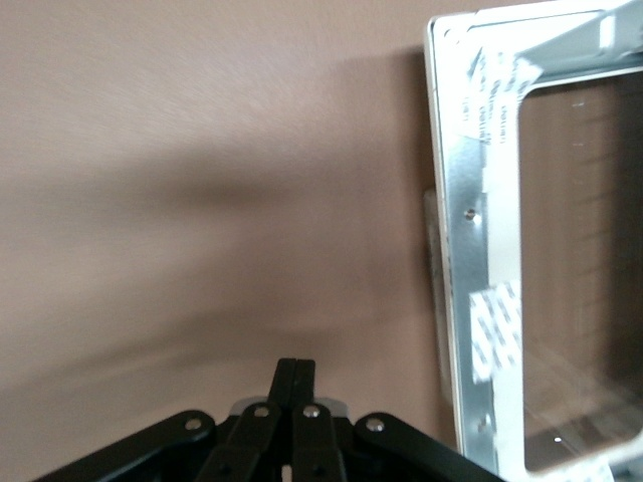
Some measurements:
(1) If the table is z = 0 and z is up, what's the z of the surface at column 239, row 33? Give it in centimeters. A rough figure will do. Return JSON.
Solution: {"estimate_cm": 0}
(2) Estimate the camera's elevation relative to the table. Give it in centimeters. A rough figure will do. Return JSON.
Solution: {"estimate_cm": 19}
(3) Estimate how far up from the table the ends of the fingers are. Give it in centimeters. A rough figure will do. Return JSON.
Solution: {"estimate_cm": 5}
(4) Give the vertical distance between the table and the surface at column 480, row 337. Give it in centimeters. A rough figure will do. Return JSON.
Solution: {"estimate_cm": 3}
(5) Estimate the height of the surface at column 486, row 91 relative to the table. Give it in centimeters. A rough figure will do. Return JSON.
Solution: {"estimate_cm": 3}
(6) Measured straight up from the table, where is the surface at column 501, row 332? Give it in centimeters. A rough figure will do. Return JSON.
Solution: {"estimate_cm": 3}
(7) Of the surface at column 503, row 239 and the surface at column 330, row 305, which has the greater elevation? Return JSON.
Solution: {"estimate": "surface at column 503, row 239"}
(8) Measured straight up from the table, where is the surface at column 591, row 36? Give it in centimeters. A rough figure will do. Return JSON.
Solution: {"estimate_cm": 4}
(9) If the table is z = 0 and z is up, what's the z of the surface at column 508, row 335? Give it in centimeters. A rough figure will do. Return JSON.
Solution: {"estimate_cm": 3}
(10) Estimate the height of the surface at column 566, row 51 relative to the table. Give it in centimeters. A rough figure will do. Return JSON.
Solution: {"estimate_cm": 4}
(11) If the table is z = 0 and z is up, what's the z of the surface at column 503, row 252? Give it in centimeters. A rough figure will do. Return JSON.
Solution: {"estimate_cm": 3}
